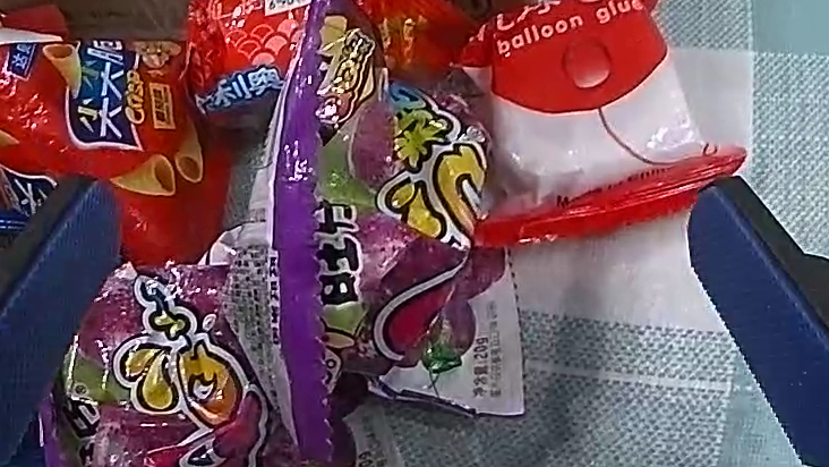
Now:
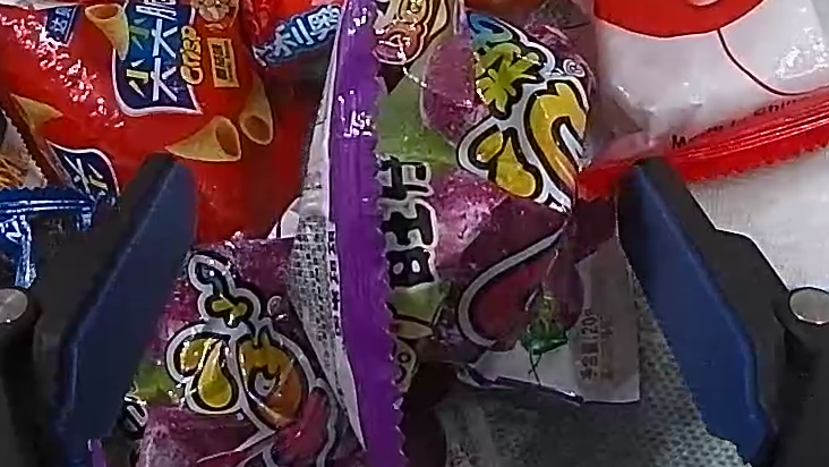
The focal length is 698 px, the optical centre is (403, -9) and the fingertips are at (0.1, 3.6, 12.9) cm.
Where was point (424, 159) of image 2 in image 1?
[350, 202]
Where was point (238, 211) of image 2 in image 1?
[170, 240]
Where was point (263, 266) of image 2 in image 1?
[199, 288]
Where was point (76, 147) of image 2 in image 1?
[28, 173]
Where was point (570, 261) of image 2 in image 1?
[464, 296]
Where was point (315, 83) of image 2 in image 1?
[248, 131]
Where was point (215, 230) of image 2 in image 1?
[149, 257]
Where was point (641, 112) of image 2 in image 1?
[529, 174]
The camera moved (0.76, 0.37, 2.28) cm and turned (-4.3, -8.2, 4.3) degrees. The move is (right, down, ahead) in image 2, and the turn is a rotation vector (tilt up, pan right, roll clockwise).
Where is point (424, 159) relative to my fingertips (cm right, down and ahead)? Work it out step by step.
Same point in image 1: (350, 202)
Lens distortion: small
Corrected for the turn = (350, 202) rotated by (4.3, 8.2, -4.3) degrees = (464, 146)
Disparity in x = 464 - 424 = 40 px
Pixels from centre = 464 - 403 = 61 px
Depth = (focal length * move right - pixels from centre * move ahead) / disparity = (698 * 0.76 - 61 * 2.28) / 40 = (530.48 - 139.08) / 40 = 391.4 / 40 = 9.8 cm
Right of the camera = (x - centre x) * depth / focal length = (424 - 403) * 9.8 / 698 = 0.3 cm
Down from the camera = (y - centre y) * depth / focal length = (159 - (-9)) * 9.8 / 698 = 2.4 cm
From the fingertips = (right, down, depth) - fingertips = (0.3, 2.4, 9.8) - (0.1, 3.6, 12.9) = (0.2, -1.2, -3.1) cm
Between the fingers? no
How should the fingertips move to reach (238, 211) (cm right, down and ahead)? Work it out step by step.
Same point in image 1: (170, 240)
Lens distortion: too large to triangulate
Depth ~ 15.1 cm
Right of the camera ~ -3.8 cm
Down from the camera ~ 5.0 cm
From the fingertips = (right, down, depth) - fingertips = (-3.8, 5.0, 15.1) - (0.1, 3.6, 12.9) = (-3.9, 1.4, 2.2) cm
Between the fingers? no
